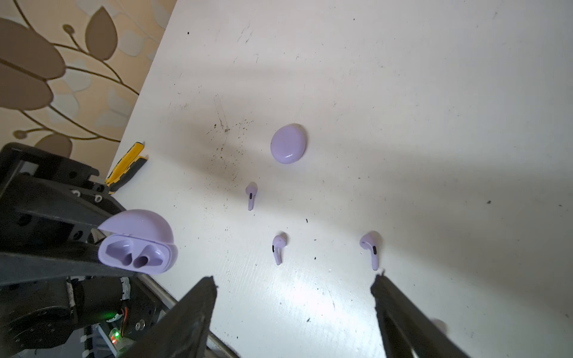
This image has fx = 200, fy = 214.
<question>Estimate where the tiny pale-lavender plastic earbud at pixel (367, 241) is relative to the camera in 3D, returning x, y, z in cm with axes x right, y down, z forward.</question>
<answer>(7.5, 6.5, 20.5)</answer>
